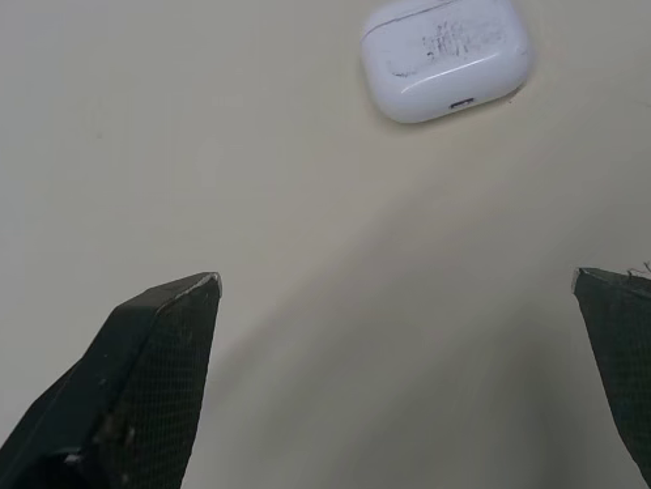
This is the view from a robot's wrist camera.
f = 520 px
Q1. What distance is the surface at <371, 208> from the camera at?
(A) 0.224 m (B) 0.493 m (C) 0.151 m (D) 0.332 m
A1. C

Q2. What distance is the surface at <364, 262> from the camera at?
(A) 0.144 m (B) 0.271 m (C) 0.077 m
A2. A

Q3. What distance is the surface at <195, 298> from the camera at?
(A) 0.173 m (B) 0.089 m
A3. B

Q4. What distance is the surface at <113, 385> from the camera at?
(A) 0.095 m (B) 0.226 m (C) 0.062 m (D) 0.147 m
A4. C

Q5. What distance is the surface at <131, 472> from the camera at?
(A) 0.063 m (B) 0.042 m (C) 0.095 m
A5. A

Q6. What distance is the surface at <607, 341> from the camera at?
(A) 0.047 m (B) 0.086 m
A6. B

